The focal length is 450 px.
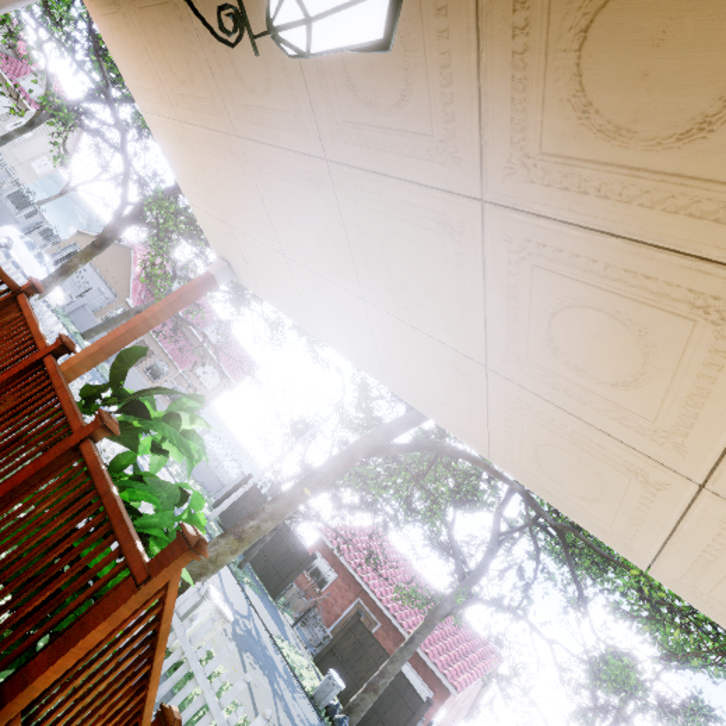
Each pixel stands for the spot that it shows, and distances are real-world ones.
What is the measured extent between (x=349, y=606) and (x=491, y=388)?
25.6 meters

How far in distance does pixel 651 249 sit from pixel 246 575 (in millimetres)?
20542

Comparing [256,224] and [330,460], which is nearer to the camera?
[256,224]

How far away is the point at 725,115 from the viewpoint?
1.06m

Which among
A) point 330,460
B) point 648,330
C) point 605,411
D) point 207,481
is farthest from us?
point 207,481

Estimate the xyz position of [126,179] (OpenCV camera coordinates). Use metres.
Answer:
(-7.66, -5.94, 13.62)

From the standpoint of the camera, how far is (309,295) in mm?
3797

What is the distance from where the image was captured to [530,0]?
118 centimetres

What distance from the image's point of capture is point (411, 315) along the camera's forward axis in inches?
107

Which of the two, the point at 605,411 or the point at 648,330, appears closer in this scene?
the point at 648,330

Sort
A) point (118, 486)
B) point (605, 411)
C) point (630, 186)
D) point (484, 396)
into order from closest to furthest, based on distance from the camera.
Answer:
point (630, 186) < point (605, 411) < point (484, 396) < point (118, 486)

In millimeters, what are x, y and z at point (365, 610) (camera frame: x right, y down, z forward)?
(32, 12963, 24504)

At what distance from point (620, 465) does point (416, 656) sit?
2475 centimetres

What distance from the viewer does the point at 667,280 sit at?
1.43 m

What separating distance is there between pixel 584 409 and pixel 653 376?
0.43 meters

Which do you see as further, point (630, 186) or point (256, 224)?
point (256, 224)

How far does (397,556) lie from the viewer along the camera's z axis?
30.0 metres

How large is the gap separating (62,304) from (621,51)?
29.4 m

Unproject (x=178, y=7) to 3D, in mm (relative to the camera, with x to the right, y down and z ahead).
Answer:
(-1093, -2099, 2449)

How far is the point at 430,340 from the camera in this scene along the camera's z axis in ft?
9.02

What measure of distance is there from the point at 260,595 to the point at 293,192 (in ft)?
64.2

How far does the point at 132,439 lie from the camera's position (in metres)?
2.88

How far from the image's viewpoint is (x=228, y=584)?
15.0 meters
